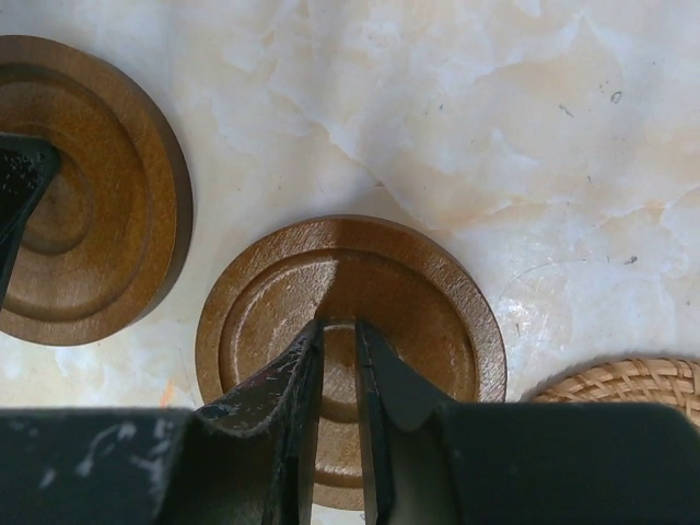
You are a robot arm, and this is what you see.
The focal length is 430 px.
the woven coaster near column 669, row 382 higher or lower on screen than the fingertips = lower
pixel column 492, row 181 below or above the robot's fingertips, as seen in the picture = above
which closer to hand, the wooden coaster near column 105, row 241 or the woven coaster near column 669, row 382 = wooden coaster
